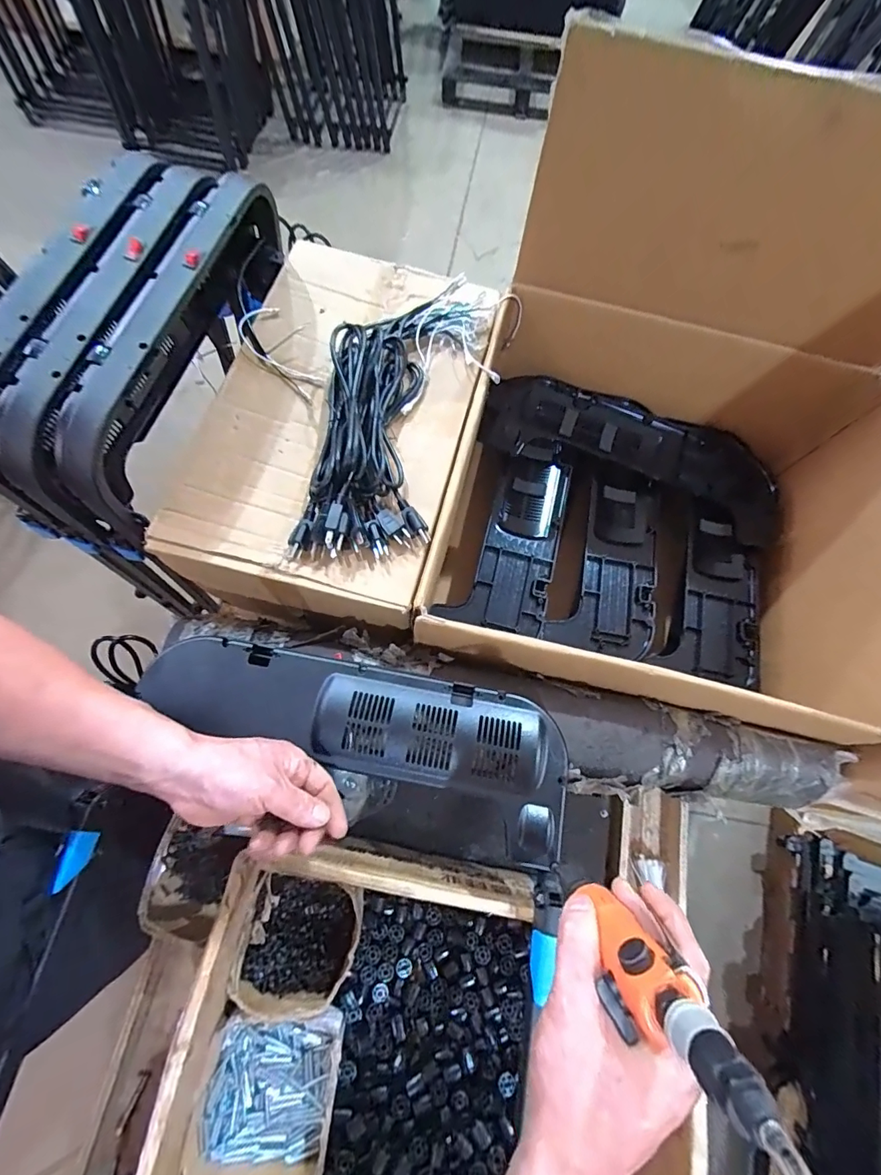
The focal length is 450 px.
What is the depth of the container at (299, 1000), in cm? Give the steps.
Endpoints: (238, 951), (356, 951)
Physical span ~ 15.2 cm
Apparent span = 356 - 238 = 118 px
Depth = focal length * physical span / apparent span = 450 * 15.2 / 118 = 58.0 cm
